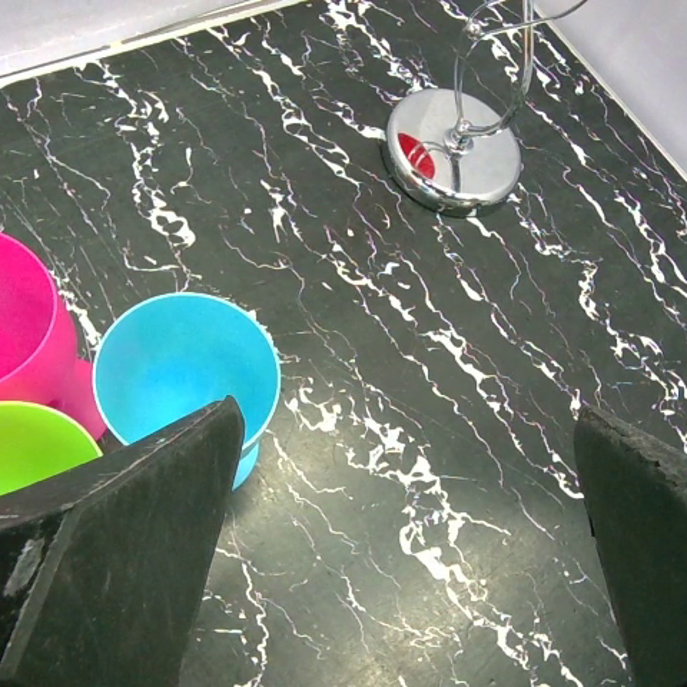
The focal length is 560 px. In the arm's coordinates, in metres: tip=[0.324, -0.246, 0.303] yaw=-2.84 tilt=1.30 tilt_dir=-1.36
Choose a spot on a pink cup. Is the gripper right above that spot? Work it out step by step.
Pink cup: pixel (19, 329)
Where the gripper would land: (286, 527)
Gap right in the picture ~ -0.171 m
Gap up in the picture ~ 0.094 m
Picture right, in the arm's axes = (cos(yaw), sin(yaw)) = (cos(-2.84), sin(-2.84)) = (-0.955, -0.297)
Picture up, in the arm's axes = (-sin(yaw), cos(yaw)) = (0.297, -0.955)
Move = gap right * picture right + gap up * picture up = -0.171 * (-0.955, -0.297) + 0.094 * (0.297, -0.955) = (0.191, -0.039) m
New position = tip + move = (0.324, -0.246) + (0.191, -0.039) = (0.515, -0.285) m
Length of the move = sqrt(0.191**2 + (-0.039)**2) = 0.195 m
Lined up (within 0.02 m)? 0.195 >= 0.02, so no
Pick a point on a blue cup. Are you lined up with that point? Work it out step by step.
Blue cup: pixel (182, 351)
Where the gripper would land: (286, 527)
Gap right in the picture ~ -0.078 m
Gap up in the picture ~ 0.081 m
Picture right, in the arm's axes = (cos(yaw), sin(yaw)) = (cos(-2.84), sin(-2.84)) = (-0.955, -0.297)
Picture up, in the arm's axes = (-sin(yaw), cos(yaw)) = (0.297, -0.955)
Move = gap right * picture right + gap up * picture up = -0.078 * (-0.955, -0.297) + 0.081 * (0.297, -0.955) = (0.099, -0.054) m
New position = tip + move = (0.324, -0.246) + (0.099, -0.054) = (0.423, -0.300) m
Length of the move = sqrt(0.099**2 + (-0.054)**2) = 0.113 m
Lined up (within 0.02 m)? 0.113 >= 0.02, so no
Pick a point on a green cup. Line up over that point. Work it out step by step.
Green cup: pixel (19, 444)
Where the gripper would land: (286, 527)
Gap right in the picture ~ -0.135 m
Gap up in the picture ~ 0.017 m
Picture right, in the arm's axes = (cos(yaw), sin(yaw)) = (cos(-2.84), sin(-2.84)) = (-0.955, -0.297)
Picture up, in the arm's axes = (-sin(yaw), cos(yaw)) = (0.297, -0.955)
Move = gap right * picture right + gap up * picture up = -0.135 * (-0.955, -0.297) + 0.017 * (0.297, -0.955) = (0.134, 0.024) m
New position = tip + move = (0.324, -0.246) + (0.134, 0.024) = (0.458, -0.222) m
Length of the move = sqrt(0.134**2 + 0.024**2) = 0.136 m
Lined up before moving (within 0.02 m)? 0.136 >= 0.02, so no
